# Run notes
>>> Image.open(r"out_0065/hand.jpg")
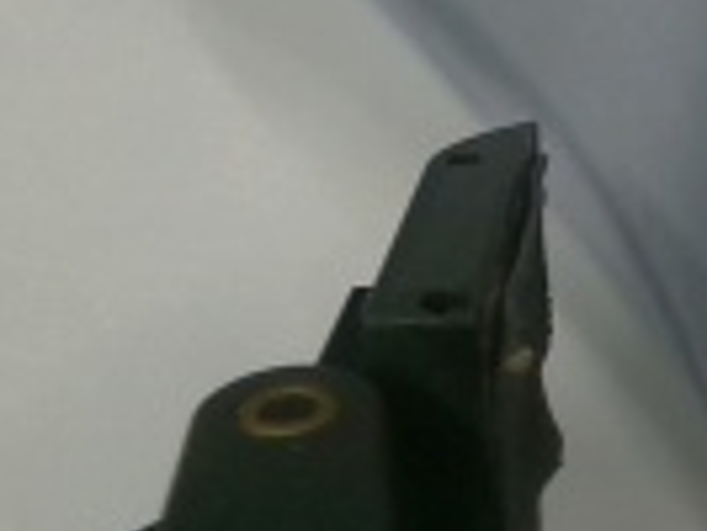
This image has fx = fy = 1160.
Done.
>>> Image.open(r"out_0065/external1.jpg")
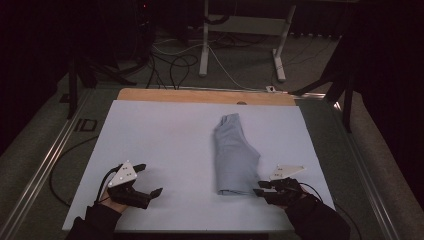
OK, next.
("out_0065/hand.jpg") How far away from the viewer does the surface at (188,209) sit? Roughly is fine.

175 mm

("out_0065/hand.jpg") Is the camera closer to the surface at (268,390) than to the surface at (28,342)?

Yes

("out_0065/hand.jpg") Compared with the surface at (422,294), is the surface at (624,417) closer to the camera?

No

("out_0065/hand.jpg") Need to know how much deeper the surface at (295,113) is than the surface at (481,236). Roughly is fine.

90 mm

